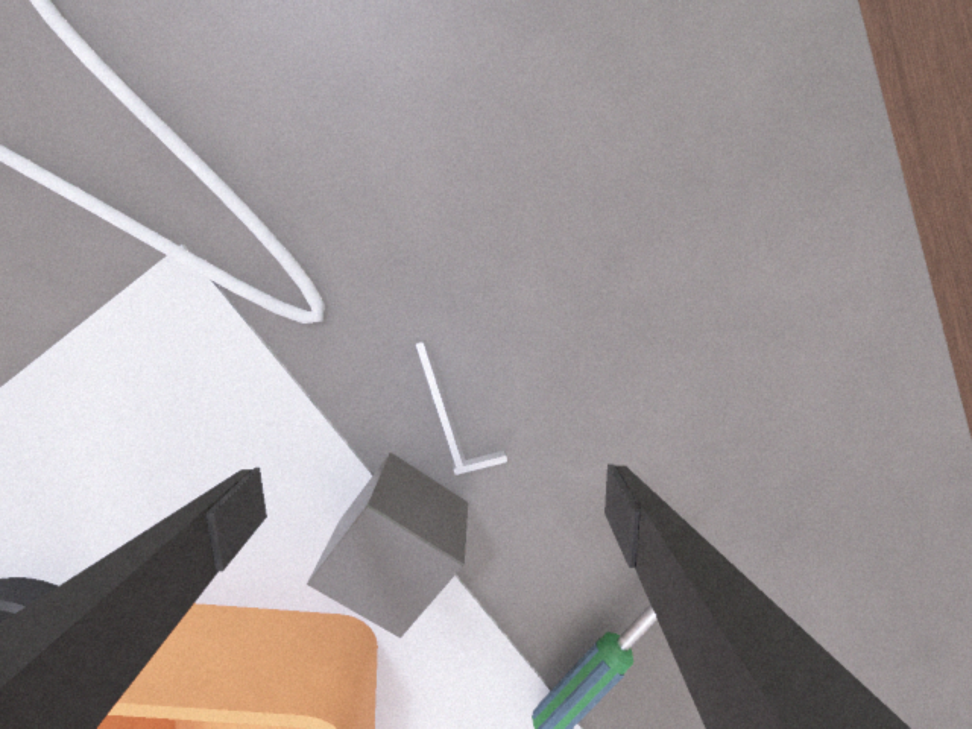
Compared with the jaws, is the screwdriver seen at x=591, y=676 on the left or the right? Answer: right
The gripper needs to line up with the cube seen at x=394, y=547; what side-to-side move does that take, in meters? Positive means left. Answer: +0.024
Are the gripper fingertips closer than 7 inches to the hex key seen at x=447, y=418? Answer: yes
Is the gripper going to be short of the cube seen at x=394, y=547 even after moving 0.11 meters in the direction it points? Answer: no
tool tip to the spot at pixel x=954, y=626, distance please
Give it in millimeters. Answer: 352
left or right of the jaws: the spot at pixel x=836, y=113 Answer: right
